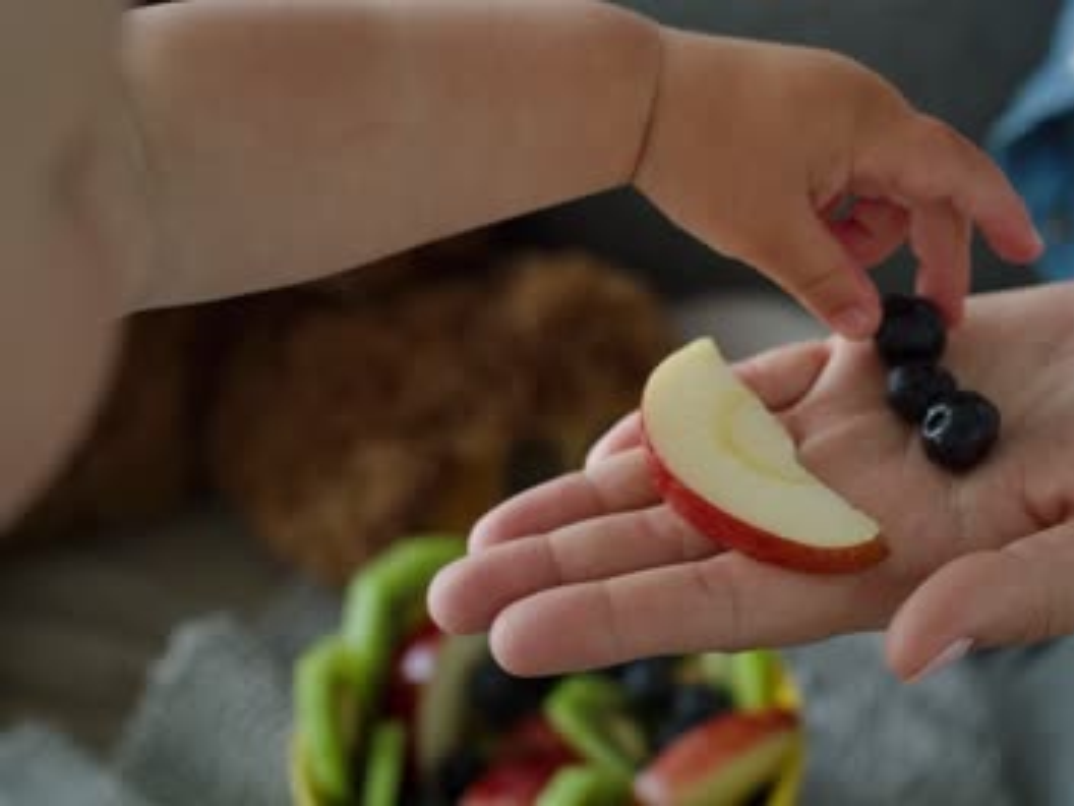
The depth at the apple slice at (746, 471) is 52.5 cm.
The pile of blueberry at (932, 386) sits 53.6 cm from the camera.
From the viewpoint of this photo, the kiwi slice at (392, 602) is 66.1 cm away.
The distance of the apple slice at (746, 471) from the pile of blueberry at (932, 386) is about 4.2 cm.
Looking at the point at (742, 337) and the point at (1057, 410), what sits nearer the lens is the point at (1057, 410).
The camera is separated from the point at (266, 459) by 75.1 cm.
The depth at the point at (450, 358) is 74.8 cm.
